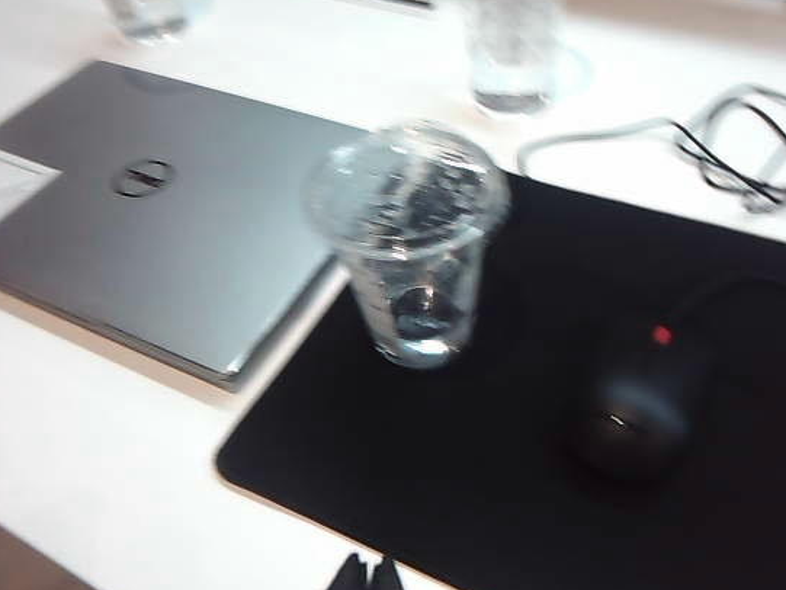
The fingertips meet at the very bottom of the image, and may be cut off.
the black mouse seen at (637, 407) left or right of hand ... Right.
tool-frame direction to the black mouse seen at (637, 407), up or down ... Down.
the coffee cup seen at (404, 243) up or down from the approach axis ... Down.
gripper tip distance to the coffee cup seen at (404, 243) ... 21.0 centimetres.
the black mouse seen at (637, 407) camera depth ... 32.3 centimetres.
